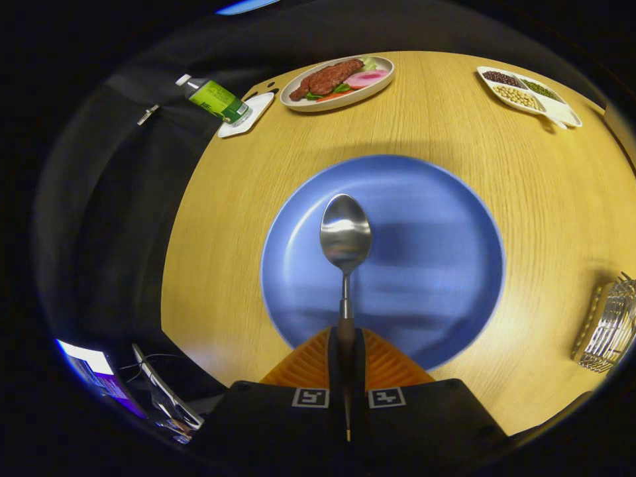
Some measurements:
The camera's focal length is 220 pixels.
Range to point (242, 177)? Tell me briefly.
Estimated at 321 mm.
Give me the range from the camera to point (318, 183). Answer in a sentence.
It's about 200 mm away.
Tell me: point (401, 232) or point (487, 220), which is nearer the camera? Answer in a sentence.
Pretty sure it's point (487, 220).
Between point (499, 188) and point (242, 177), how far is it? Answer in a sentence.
They're about 342 mm apart.
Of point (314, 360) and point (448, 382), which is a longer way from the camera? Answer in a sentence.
Point (314, 360) sits farther back.
